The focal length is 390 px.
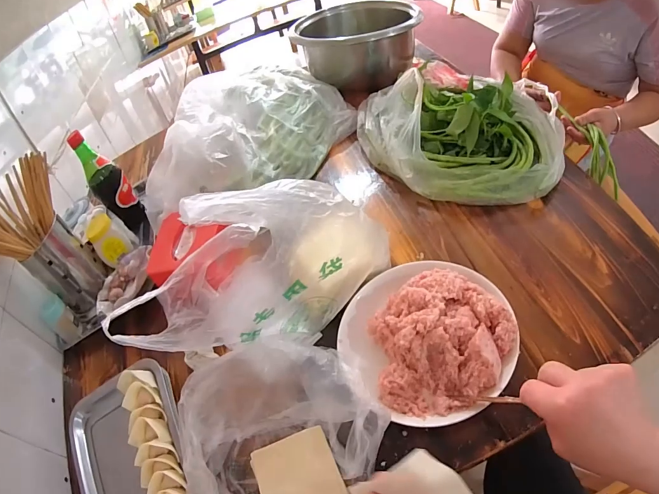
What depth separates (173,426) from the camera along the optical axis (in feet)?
1.37

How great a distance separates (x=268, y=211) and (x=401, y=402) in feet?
0.76

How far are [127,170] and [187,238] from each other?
523mm

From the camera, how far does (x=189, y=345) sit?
15.86 inches

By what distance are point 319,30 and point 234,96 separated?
0.29 meters

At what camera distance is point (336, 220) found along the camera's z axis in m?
0.37

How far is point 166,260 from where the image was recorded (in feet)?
1.74

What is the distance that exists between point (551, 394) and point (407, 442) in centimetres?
17.9

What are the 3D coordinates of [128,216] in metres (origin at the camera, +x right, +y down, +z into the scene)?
(-0.423, -0.070, 0.734)

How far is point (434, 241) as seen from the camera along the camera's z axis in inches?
20.49

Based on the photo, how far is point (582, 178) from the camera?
0.54m

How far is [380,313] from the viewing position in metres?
0.42

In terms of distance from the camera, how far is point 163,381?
1.516 ft

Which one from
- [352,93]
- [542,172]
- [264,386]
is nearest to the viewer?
[264,386]

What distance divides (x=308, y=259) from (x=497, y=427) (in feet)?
0.86

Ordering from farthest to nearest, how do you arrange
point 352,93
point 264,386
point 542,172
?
point 352,93
point 542,172
point 264,386

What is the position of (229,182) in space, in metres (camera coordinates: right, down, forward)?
(-0.157, -0.101, 0.589)

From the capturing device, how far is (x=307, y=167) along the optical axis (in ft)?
2.18

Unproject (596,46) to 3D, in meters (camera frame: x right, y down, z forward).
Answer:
(0.582, -0.499, 0.665)

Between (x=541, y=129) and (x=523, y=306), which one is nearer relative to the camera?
(x=523, y=306)

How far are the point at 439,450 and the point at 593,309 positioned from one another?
0.856 ft

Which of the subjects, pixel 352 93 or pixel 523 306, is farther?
pixel 352 93
